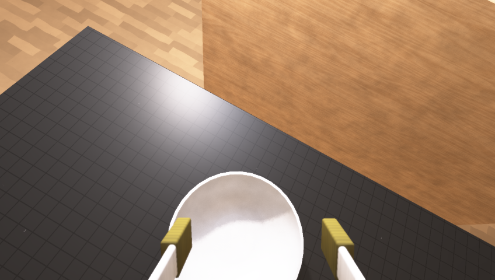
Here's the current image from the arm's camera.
Measured left/right from the fingertips, the bowl at column 241, row 230 sits 1.7 centimetres left.
For the fingertips to be even with the bowl at column 241, row 230, the arm must advance 13.3 centimetres.
